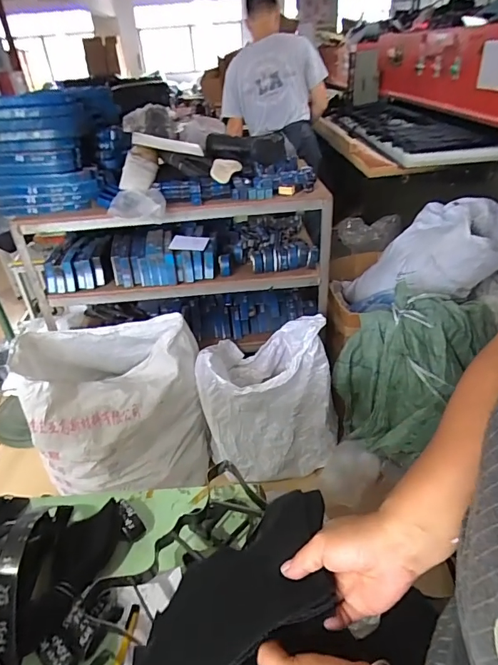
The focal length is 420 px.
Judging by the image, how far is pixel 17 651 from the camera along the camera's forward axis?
1.933 feet

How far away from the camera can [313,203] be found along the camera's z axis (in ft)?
4.672

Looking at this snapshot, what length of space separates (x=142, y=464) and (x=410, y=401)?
97.5 cm

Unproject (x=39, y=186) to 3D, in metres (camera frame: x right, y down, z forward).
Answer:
(-0.648, -0.449, 1.295)

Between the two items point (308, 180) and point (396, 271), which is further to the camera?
point (396, 271)

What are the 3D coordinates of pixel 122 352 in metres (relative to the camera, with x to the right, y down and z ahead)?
(-0.495, 0.080, 1.640)

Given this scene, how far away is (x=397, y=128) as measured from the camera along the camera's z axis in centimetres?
201.5

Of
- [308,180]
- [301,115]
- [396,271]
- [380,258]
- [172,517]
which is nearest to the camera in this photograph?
[172,517]

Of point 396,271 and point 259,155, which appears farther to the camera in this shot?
point 396,271

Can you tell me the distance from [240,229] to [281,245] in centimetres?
20.4

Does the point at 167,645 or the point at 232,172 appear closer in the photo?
the point at 167,645

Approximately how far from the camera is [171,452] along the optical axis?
1554mm

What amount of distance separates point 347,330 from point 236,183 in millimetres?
659

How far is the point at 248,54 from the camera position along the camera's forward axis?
7.219 ft

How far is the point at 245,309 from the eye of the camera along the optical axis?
1.774 meters

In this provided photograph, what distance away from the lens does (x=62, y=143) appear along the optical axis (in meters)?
1.251

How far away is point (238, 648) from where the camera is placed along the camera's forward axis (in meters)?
0.414

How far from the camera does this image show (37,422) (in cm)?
132.7

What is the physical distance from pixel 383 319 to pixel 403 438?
16.87 inches

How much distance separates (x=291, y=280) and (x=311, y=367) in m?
0.351

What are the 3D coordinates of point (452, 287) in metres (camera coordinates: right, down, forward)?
(0.795, -0.177, 1.636)

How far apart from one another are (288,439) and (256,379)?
26.4 cm

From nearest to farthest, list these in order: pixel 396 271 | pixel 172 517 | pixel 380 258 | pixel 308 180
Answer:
pixel 172 517 → pixel 308 180 → pixel 396 271 → pixel 380 258
